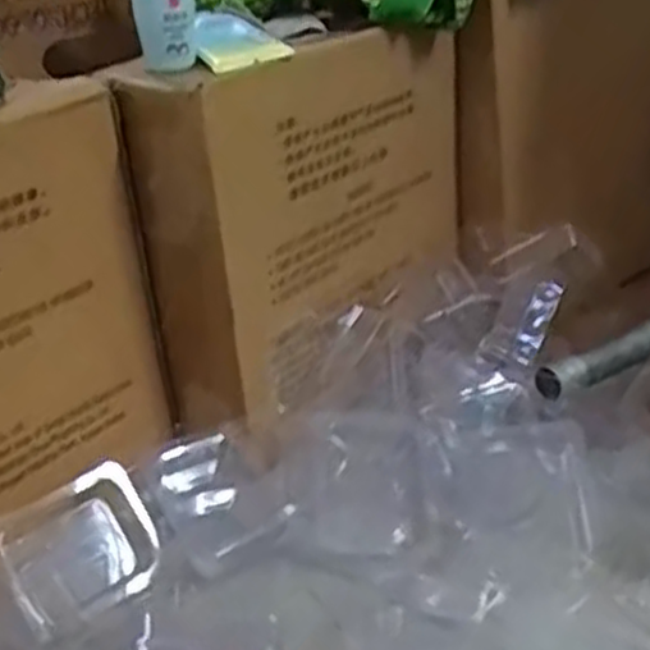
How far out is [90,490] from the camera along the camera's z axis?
1.965ft

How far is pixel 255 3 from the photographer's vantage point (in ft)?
2.364

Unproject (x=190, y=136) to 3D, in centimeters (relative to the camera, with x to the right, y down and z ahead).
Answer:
(-8.2, -11.5, 60.2)

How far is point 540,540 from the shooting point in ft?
1.961

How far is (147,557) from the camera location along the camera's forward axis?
2.001ft

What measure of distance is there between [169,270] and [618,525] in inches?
12.76

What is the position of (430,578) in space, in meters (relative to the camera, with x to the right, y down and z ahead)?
(0.060, 0.144, 0.574)

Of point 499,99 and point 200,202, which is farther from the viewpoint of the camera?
point 499,99

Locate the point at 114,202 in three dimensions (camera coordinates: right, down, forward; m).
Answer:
(-0.133, -0.077, 0.625)

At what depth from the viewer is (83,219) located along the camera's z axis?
0.611 meters

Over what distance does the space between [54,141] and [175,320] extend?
0.154 meters

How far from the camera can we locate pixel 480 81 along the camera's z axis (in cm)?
78.0

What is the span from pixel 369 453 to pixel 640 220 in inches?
19.09

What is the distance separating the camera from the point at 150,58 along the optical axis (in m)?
0.612

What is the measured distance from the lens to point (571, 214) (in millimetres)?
907

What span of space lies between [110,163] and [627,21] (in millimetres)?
516

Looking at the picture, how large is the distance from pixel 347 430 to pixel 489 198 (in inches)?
10.84

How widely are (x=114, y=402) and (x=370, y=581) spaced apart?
0.209m

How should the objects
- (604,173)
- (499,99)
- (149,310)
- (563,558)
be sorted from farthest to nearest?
1. (604,173)
2. (499,99)
3. (149,310)
4. (563,558)

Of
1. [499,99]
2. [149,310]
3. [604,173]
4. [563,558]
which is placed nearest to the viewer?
[563,558]

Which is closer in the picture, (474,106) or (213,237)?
(213,237)

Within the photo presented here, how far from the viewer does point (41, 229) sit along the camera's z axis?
0.589 m
